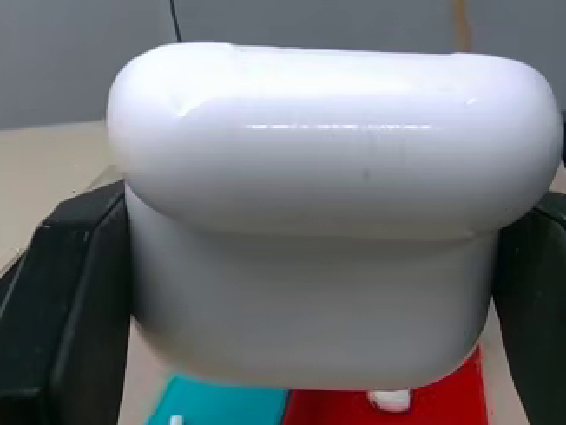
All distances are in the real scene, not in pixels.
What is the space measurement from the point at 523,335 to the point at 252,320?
0.034m

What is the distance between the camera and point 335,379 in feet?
0.311

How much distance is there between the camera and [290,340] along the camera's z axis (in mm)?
91

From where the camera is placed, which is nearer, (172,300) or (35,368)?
(35,368)

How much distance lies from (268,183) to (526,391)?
0.044m

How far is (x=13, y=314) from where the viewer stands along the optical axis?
0.067 metres

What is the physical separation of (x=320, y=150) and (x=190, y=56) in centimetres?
1.8

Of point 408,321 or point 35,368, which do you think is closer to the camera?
point 35,368

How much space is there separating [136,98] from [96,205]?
0.020 meters

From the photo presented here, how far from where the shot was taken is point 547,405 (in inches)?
3.22

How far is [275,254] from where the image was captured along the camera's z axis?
85 mm

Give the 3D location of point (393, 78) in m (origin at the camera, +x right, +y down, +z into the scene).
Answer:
(0.012, -0.014, 0.073)

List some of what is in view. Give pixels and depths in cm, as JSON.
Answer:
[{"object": "white case", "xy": [332, 209], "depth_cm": 7.3}]

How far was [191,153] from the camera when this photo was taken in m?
0.070

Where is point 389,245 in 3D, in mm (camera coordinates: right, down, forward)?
(13, 4, 85)

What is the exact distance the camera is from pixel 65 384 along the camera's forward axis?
2.48 inches

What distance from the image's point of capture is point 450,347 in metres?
0.092
